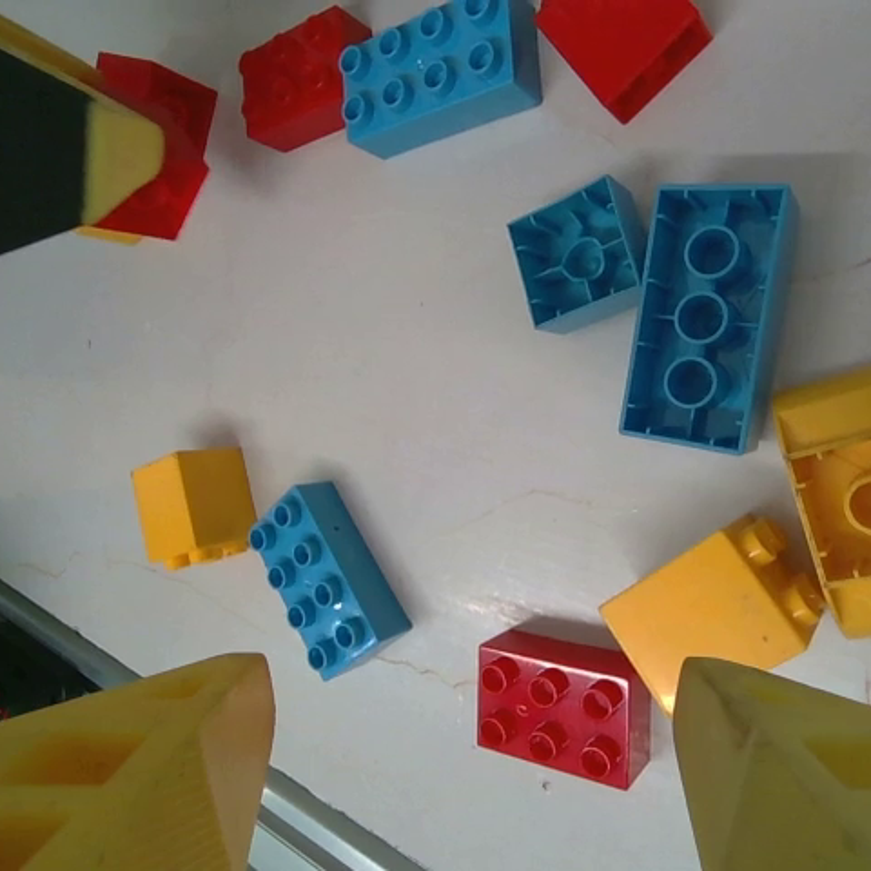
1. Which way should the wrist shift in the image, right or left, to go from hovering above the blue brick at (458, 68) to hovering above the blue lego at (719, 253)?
right
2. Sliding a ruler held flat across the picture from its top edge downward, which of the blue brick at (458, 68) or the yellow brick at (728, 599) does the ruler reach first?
the blue brick
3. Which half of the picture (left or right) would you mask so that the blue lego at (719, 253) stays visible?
left
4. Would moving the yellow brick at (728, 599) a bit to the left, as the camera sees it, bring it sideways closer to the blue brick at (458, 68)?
yes
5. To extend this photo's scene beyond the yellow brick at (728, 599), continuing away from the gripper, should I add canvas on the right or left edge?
right
